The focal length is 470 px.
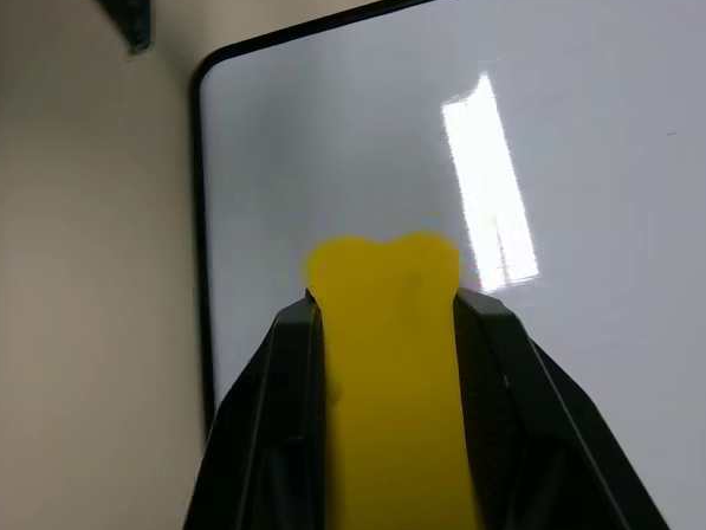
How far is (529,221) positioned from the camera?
0.115 meters

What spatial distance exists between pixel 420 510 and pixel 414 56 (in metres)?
0.111

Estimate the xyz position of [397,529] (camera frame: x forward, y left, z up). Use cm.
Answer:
(7.6, -0.7, -4.3)

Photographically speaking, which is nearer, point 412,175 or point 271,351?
point 271,351

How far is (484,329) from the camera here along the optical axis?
77 mm

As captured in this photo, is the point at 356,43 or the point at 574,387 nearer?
the point at 574,387

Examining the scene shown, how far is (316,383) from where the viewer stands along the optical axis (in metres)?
0.070

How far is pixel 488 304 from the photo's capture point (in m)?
0.087

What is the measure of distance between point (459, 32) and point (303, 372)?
10.4cm

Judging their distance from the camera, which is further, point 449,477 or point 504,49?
point 504,49

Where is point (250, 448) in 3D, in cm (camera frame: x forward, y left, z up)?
(6.1, 1.4, -2.4)

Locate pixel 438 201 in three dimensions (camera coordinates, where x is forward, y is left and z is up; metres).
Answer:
(0.121, -0.022, 0.016)

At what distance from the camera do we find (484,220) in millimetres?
118

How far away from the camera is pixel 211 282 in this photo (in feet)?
0.418

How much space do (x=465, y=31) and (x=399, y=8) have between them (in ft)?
0.065

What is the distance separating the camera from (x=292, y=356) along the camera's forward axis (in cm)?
7.3

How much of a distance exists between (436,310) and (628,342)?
0.048 metres

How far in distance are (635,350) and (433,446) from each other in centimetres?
5.6

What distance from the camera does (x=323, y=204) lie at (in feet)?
0.412

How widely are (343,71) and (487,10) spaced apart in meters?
0.042

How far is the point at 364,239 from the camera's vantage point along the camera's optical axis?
122mm
